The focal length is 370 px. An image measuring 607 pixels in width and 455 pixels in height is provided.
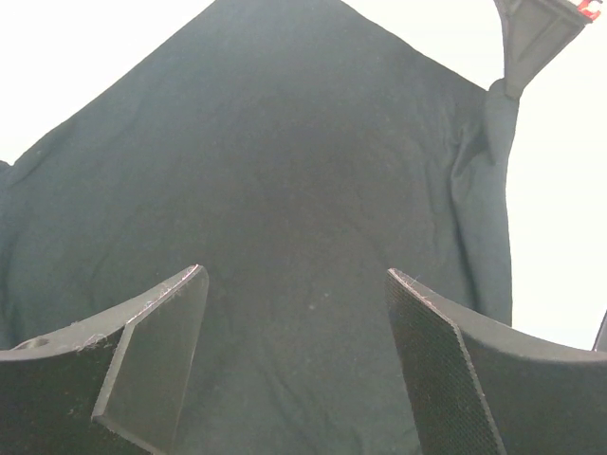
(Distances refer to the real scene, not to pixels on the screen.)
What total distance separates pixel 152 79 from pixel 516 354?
431 millimetres

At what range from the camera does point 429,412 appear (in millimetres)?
100

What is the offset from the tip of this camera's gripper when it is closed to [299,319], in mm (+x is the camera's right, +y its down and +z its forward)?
(4, 64, 193)

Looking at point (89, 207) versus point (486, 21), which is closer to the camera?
point (89, 207)

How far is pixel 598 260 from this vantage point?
411 mm

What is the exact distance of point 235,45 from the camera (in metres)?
0.431

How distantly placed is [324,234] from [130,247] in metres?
0.184

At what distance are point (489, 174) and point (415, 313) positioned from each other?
37.6 cm

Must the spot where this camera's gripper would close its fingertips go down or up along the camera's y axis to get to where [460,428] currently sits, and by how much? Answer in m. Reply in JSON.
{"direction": "down", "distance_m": 0.025}

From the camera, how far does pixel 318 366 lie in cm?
33.2

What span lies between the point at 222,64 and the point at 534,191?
0.388 m

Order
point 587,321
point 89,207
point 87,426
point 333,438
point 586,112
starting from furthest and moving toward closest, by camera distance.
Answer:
point 586,112 > point 587,321 > point 89,207 > point 333,438 > point 87,426

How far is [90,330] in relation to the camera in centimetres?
8.4

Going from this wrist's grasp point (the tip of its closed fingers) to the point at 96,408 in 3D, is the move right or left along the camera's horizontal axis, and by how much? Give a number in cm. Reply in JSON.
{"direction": "left", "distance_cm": 3.8}

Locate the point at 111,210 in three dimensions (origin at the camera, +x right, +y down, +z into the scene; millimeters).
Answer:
(-175, -19, 350)

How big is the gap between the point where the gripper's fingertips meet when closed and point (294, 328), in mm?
203

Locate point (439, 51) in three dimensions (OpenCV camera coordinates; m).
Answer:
(0.185, -0.231, 0.475)

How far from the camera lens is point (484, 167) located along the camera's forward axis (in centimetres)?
42.7

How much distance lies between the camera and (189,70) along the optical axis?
411 millimetres

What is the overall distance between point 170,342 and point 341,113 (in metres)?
0.364

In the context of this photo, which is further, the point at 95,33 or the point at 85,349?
the point at 95,33

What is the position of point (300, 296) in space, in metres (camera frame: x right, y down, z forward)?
(0.004, 0.061, 0.350)

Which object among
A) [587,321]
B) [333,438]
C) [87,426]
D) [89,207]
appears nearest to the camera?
[87,426]

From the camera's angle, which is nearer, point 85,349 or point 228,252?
point 85,349

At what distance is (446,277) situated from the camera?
1.237 feet

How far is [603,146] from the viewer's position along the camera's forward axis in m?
0.465

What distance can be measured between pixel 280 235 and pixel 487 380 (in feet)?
0.993
